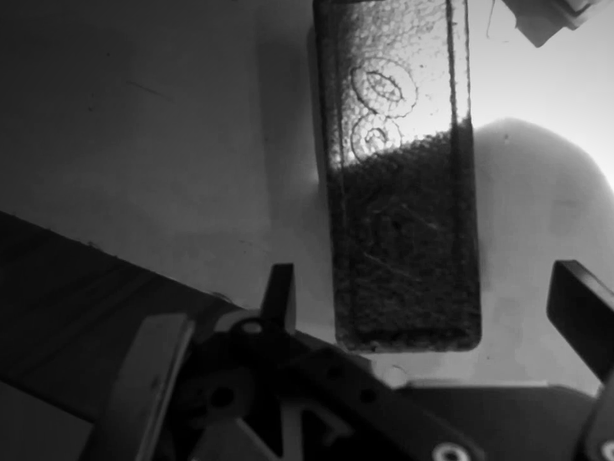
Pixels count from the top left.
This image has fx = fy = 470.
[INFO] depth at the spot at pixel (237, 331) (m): 0.112
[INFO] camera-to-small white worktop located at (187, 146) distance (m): 0.195
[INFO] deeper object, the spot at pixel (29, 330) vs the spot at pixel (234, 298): spot at pixel (29, 330)
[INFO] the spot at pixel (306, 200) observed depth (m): 0.187
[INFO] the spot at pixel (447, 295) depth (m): 0.148
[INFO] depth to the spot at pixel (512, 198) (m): 0.171
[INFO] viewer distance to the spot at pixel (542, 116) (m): 0.167
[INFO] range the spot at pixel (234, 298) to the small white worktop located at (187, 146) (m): 0.065
